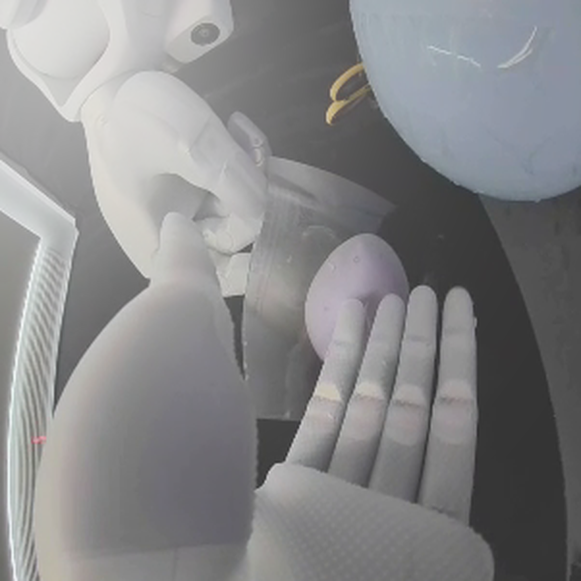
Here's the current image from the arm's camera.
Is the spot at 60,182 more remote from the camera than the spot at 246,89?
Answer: yep
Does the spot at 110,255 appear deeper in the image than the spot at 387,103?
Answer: yep
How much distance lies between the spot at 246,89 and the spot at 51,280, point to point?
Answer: 135.8 cm
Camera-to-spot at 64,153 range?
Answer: 104.3 cm
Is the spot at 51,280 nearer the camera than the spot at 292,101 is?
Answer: nope
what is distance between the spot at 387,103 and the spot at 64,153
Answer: 165.3 cm
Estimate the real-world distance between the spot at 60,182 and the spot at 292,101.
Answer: 139.5 cm
